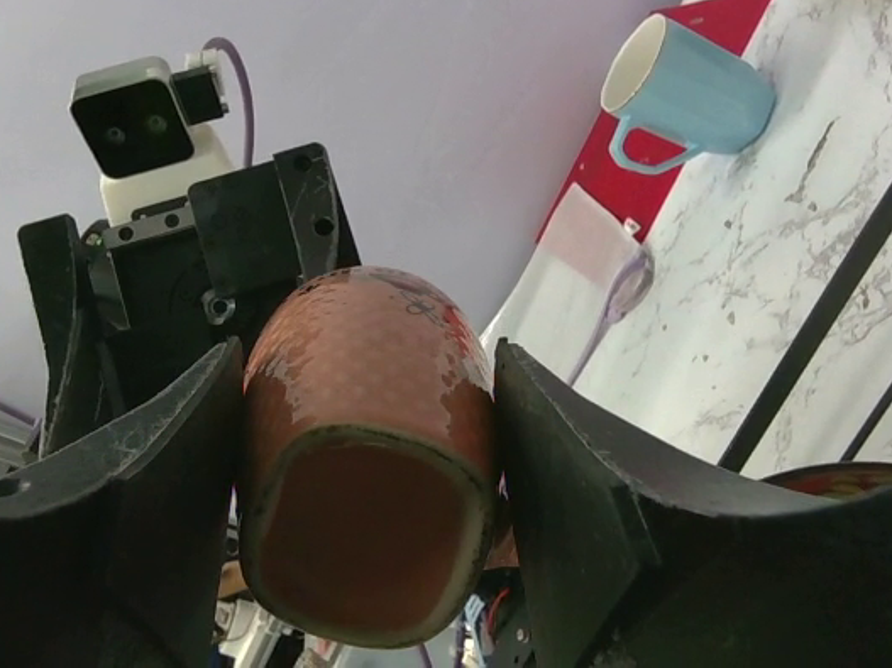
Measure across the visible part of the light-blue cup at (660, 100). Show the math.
True span ≈ 12.1 cm
Edge pixels: (609, 72), (743, 148)
Span in pixels = sqrt((743 - 609)^2 + (148 - 72)^2) = 154 px
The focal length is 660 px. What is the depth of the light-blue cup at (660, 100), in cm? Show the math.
Distance = focal length * true span / span in pixels = 660 * 12.1 / 154 = 51.9 cm
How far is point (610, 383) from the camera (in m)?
0.58
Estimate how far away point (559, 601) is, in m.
0.09
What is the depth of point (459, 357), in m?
0.14
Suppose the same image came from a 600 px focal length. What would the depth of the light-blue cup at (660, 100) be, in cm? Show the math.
Distance = focal length * true span / span in pixels = 600 * 12.1 / 154 = 47.1 cm
